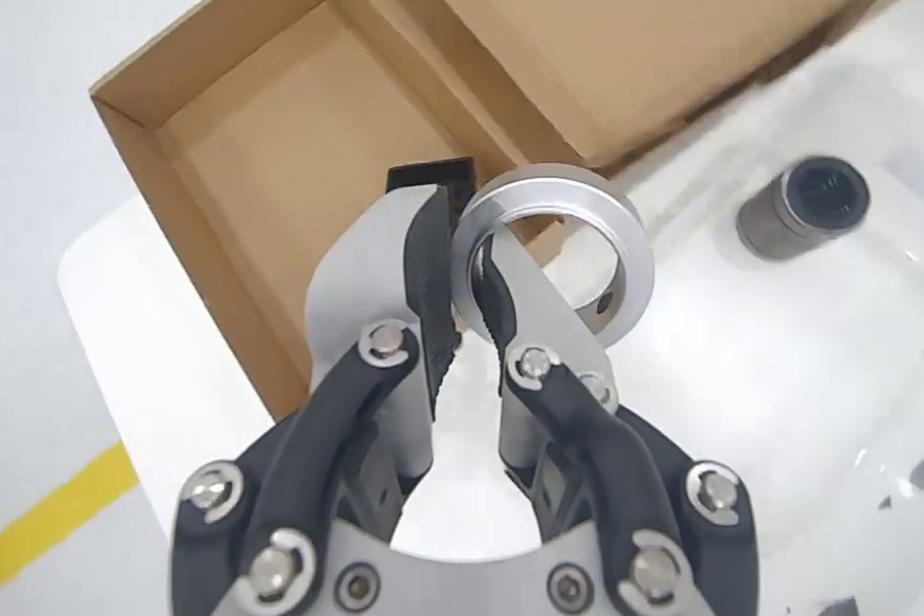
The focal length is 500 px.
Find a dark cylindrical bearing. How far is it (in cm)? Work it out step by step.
Pixel: (814, 202)
Edges: (740, 237), (861, 177)
Size in the image = √((861 − 740)² + (237 − 177)²) = 135 px
Real size ≈ 7.8 cm
Depth = focal length × real size / size in the image = 500 × 7.8 / 135 = 28.9 cm
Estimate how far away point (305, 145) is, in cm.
40.7
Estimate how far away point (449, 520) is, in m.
0.327
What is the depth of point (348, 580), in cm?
6.1
